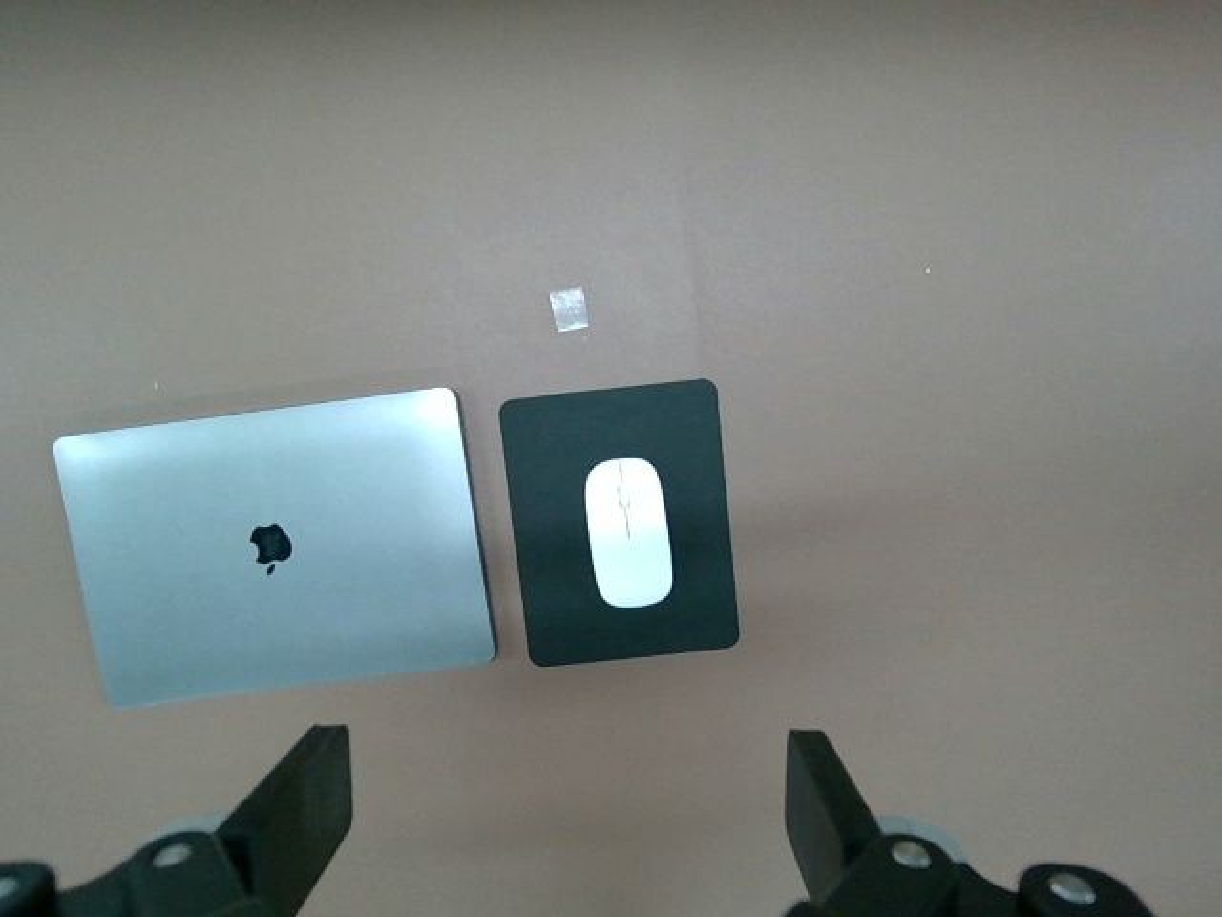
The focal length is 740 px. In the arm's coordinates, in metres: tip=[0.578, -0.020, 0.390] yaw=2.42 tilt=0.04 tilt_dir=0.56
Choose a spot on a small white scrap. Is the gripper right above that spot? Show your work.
Small white scrap: pixel (569, 316)
Spot straight below the gripper: (610, 481)
Offset right in the image ≈ -0.026 m
Offset up in the image ≈ 0.122 m
Image right, in the arm's axes = (cos(yaw), sin(yaw)) = (cos(2.42), sin(2.42)) = (-0.751, 0.661)
Image up, in the arm's axes = (-sin(yaw), cos(yaw)) = (-0.661, -0.751)
Move = offset right × image right + offset up × image up = -0.026 × (-0.751, 0.661) + 0.122 × (-0.661, -0.751) = (-0.061, -0.109) m
Goal = tip + move = (0.578, -0.020) + (-0.061, -0.109) = (0.517, -0.129) m
Length of the move = √((-0.061)² + (-0.109)²) = 0.125 m
Lined up (within 0.02 m)? 0.125 ≥ 0.02, so no
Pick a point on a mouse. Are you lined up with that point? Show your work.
Mouse: pixel (625, 505)
Spot straight below the gripper: (610, 481)
Offset right in the image ≈ 0.011 m
Offset up in the image ≈ -0.018 m
Image right, in the arm's axes = (cos(yaw), sin(yaw)) = (cos(2.42), sin(2.42)) = (-0.751, 0.661)
Image up, in the arm's axes = (-sin(yaw), cos(yaw)) = (-0.661, -0.751)
Move = offset right × image right + offset up × image up = 0.011 × (-0.751, 0.661) + (-0.018) × (-0.661, -0.751) = (0.004, 0.021) m
Goal = tip + move = (0.578, -0.020) + (0.004, 0.021) = (0.582, 0.001) m
Length of the move = √(0.004² + 0.021²) = 0.021 m
Lined up (within 0.02 m)? 0.021 ≥ 0.02, so no
